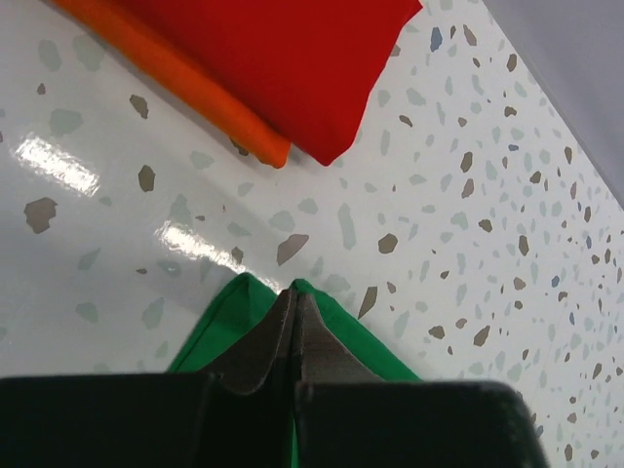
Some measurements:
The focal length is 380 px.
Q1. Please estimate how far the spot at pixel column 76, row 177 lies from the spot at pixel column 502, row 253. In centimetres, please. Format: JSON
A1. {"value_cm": 34.0}

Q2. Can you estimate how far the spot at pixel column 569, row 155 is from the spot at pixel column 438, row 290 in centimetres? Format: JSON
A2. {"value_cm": 24.3}

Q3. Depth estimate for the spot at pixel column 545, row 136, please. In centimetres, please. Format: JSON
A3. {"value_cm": 38.7}

